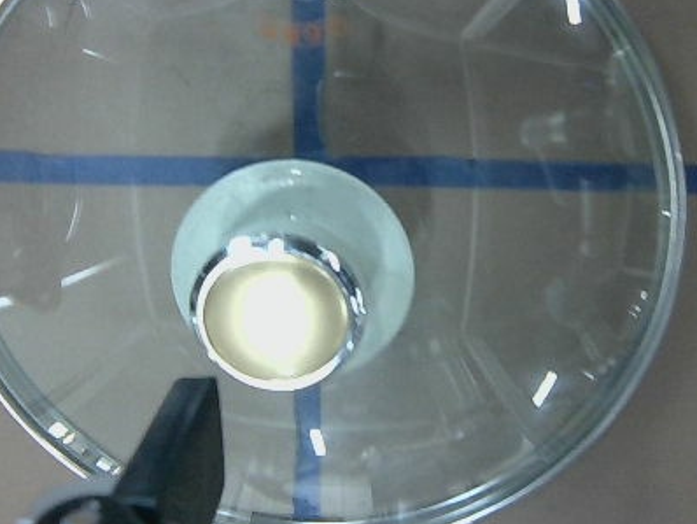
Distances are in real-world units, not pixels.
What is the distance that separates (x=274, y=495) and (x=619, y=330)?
13.7 centimetres

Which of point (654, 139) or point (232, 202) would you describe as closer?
point (232, 202)

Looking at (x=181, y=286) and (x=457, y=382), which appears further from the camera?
(x=457, y=382)

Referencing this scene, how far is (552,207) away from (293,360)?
0.099 m

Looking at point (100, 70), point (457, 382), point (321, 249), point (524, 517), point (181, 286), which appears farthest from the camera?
point (524, 517)

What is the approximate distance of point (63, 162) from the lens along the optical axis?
26.2cm

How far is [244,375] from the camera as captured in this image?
21.5cm

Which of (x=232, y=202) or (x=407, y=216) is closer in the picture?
(x=232, y=202)

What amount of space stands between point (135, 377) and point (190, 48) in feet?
0.382

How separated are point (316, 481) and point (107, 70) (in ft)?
0.521

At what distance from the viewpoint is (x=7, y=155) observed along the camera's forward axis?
0.263 m

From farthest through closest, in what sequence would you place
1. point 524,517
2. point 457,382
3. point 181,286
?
point 524,517 → point 457,382 → point 181,286

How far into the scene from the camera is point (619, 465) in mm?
292

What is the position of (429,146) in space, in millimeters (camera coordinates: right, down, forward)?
(25, -36, 251)

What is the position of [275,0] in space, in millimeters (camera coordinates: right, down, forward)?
(-21, -77, 237)

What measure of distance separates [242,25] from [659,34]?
4.86 inches

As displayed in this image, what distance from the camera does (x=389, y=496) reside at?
30.4cm

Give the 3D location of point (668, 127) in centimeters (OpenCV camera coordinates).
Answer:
(9.8, -4.1, 24.2)

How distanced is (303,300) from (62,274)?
11.1 centimetres

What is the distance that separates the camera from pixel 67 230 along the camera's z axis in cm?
27.2

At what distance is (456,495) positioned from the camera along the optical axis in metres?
0.301

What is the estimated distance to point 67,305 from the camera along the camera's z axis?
11.12 inches

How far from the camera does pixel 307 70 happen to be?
0.245 metres
